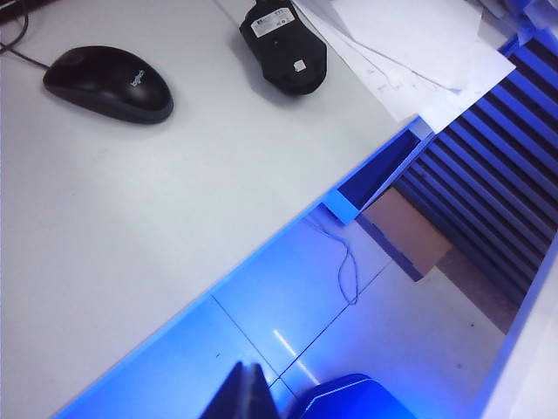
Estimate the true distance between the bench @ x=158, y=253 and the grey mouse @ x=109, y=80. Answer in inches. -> around 6.0 inches
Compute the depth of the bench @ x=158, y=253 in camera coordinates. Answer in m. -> around 0.314 meters
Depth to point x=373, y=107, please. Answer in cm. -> around 44.8 centimeters
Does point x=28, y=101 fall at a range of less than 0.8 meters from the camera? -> yes
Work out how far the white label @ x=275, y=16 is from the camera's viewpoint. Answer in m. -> around 0.408 meters
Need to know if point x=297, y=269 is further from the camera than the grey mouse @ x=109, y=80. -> yes
